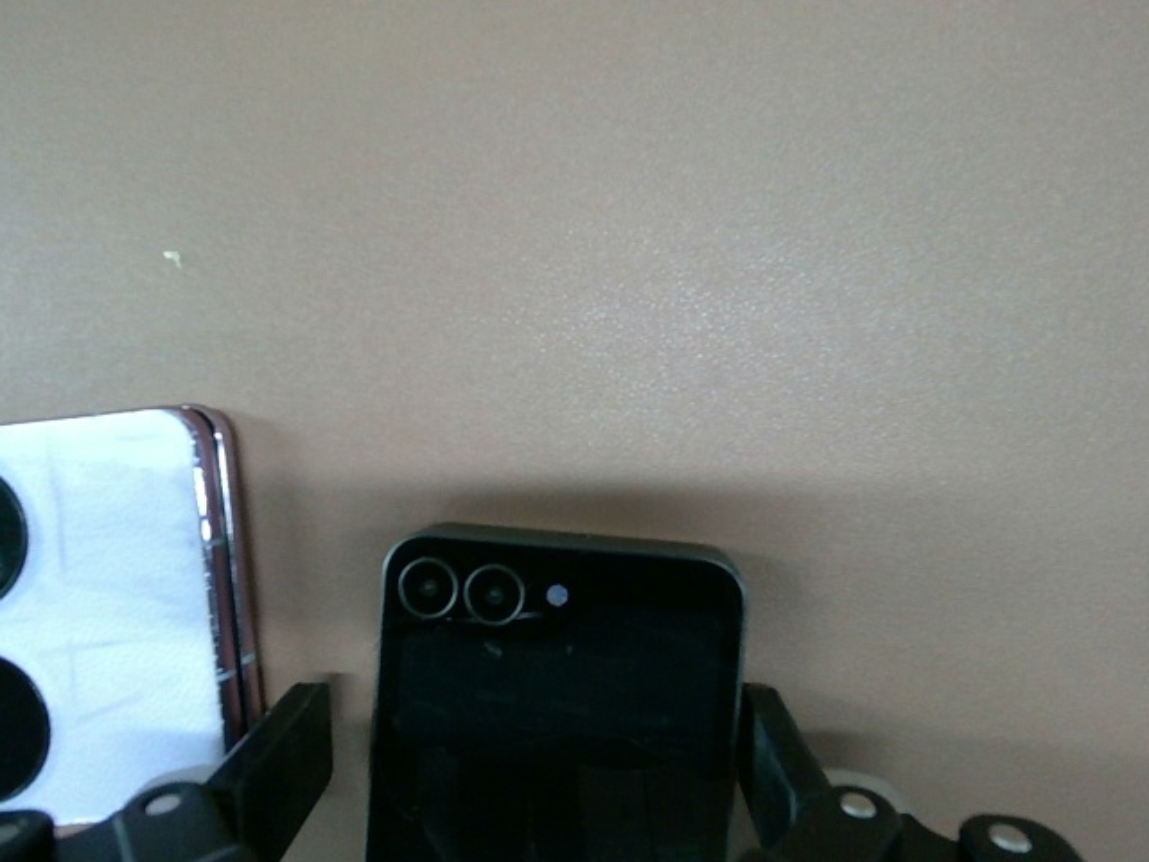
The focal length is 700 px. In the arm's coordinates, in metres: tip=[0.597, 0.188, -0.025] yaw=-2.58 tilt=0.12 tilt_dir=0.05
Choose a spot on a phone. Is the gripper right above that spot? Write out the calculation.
Phone: pixel (561, 668)
Going straight down, the gripper lands at: (536, 701)
Gap right in the picture: about 0.011 m
Gap up in the picture: about 0.021 m
Picture right, in the arm's axes = (cos(yaw), sin(yaw)) = (cos(-2.58), sin(-2.58)) = (-0.846, -0.533)
Picture up, in the arm's axes = (-sin(yaw), cos(yaw)) = (0.533, -0.846)
Move = gap right * picture right + gap up * picture up = 0.011 * (-0.846, -0.533) + 0.021 * (0.533, -0.846) = (0.002, -0.024) m
Goal = tip + move = (0.597, 0.188) + (0.002, -0.024) = (0.599, 0.164) m
Length of the move = sqrt(0.002^2 + (-0.024)^2) = 0.024 m
Lined up (within 0.02 m)? 0.024 >= 0.02, so no
